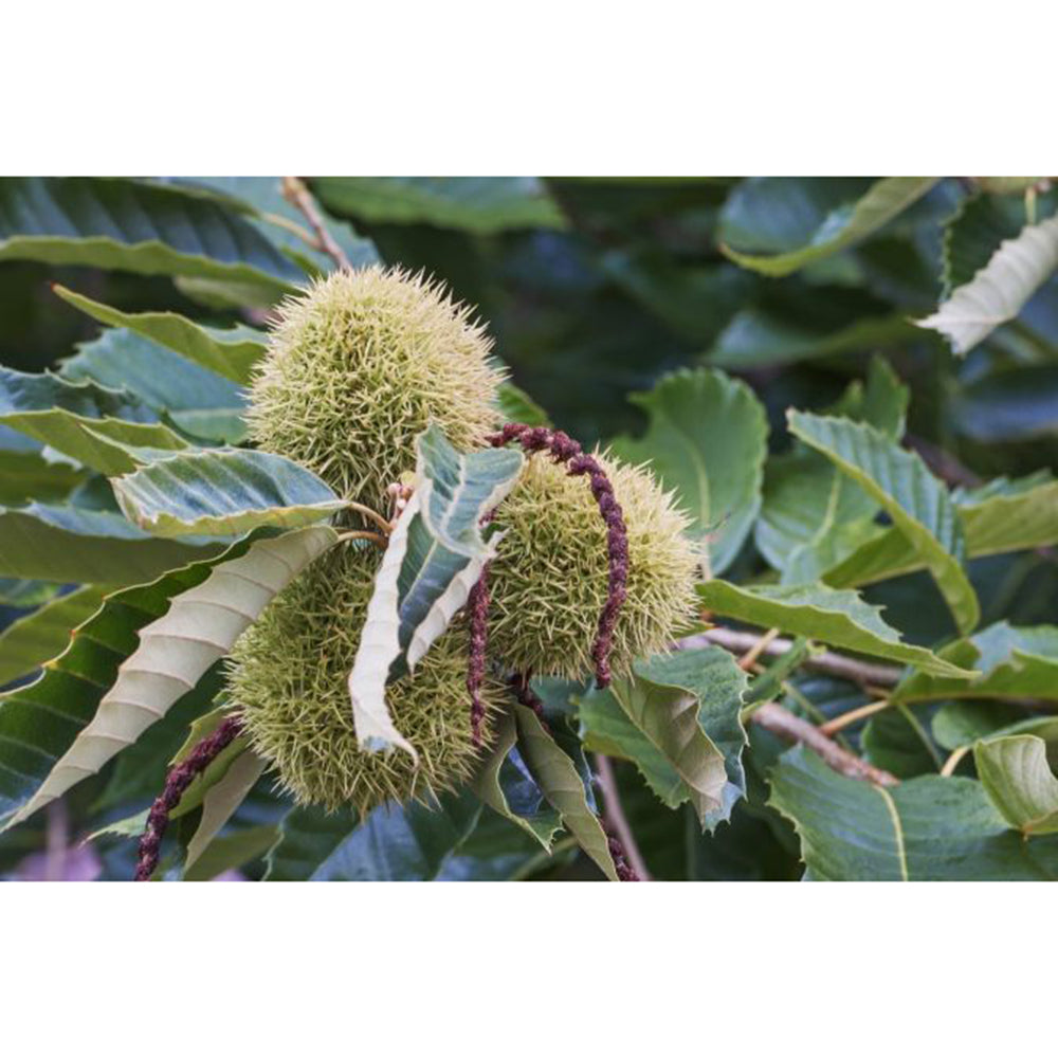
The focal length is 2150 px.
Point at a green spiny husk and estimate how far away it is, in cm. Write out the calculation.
Pixel: (321, 705)
Endpoints: (261, 616), (454, 787)
Size in pixels = √((454 − 261)² + (787 − 616)²) = 258 px
Real size ≈ 5.4 cm
Distance from the camera = focal length × real size ÷ size in pixels = 2150 × 5.4 ÷ 258 = 45.0 cm
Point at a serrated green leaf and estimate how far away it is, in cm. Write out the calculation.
Pixel: (425, 572)
Endpoints: (359, 741), (473, 452)
Size in pixels = √((473 − 359)² + (741 − 452)²) = 311 px
Real size ≈ 6.2 cm
Distance from the camera = focal length × real size ÷ size in pixels = 2150 × 6.2 ÷ 311 = 42.9 cm
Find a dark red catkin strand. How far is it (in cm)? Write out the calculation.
Pixel: (607, 513)
Endpoints: (546, 426), (607, 685)
Size in pixels = √((607 − 546)² + (685 − 426)²) = 266 px
Real size ≈ 5.6 cm
Distance from the camera = focal length × real size ÷ size in pixels = 2150 × 5.6 ÷ 266 = 45.3 cm
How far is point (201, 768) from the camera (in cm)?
47.8
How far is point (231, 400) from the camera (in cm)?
67.1
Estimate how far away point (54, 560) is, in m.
0.542
